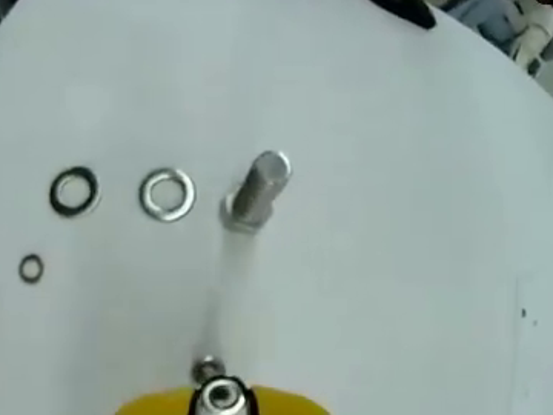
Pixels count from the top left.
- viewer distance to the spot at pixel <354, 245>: 8.9 in
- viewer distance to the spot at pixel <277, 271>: 7.9 in
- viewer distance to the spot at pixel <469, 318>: 9.6 in
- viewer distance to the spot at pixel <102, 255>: 6.8 in
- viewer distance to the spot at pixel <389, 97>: 11.5 in
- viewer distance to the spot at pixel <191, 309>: 7.0 in
